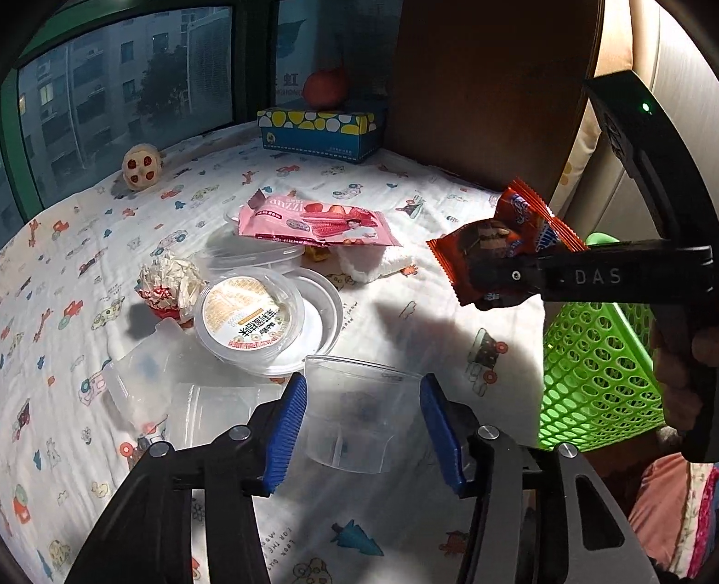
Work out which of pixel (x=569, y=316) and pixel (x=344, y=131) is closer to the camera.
Checking pixel (x=569, y=316) against pixel (x=344, y=131), the one with less depth is pixel (x=569, y=316).
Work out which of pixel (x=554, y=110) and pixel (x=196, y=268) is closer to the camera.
Checking pixel (x=554, y=110) against pixel (x=196, y=268), the one with less depth is pixel (x=196, y=268).
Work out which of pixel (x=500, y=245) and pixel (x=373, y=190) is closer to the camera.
Checking pixel (x=500, y=245) against pixel (x=373, y=190), the one with less depth is pixel (x=500, y=245).
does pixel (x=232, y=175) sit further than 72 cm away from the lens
No.
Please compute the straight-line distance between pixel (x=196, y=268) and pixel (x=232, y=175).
As the crow flies, pixel (x=196, y=268) to pixel (x=232, y=175) is 27.9 cm.
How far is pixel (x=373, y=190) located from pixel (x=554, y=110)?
A straight line from pixel (x=373, y=190) to pixel (x=554, y=110) would be 31.2 cm long.
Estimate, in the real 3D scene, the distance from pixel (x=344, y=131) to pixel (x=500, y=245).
distance from pixel (x=344, y=131) to pixel (x=500, y=245) is roughly 35.6 cm
